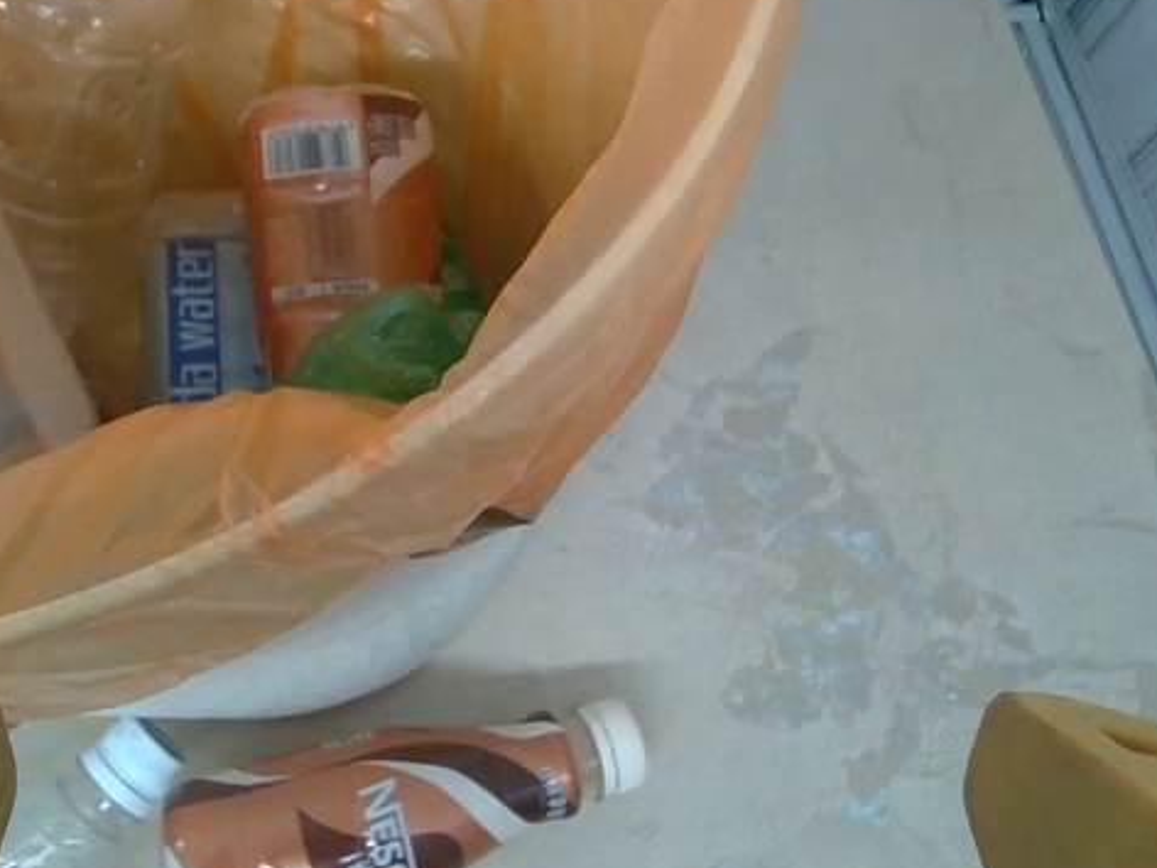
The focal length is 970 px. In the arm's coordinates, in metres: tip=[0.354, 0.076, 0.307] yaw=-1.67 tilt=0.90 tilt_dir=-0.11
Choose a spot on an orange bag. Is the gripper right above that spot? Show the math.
Orange bag: pixel (636, 275)
Going straight down, the gripper lands at: (484, 805)
Offset right in the image ≈ 0.017 m
Offset up in the image ≈ 0.049 m
Image right, in the arm's axes = (cos(yaw), sin(yaw)) = (cos(-1.67), sin(-1.67)) = (-0.099, -0.995)
Image up, in the arm's axes = (-sin(yaw), cos(yaw)) = (0.995, -0.099)
Move = offset right · image right + offset up · image up = 0.017 · (-0.099, -0.995) + 0.049 · (0.995, -0.099) = (0.047, -0.022) m
Goal = tip + move = (0.354, 0.076) + (0.047, -0.022) = (0.401, 0.054) m
Distance to move = √(0.047² + (-0.022)²) = 0.052 m
Lined up (within 0.02 m)? 0.052 ≥ 0.02, so no
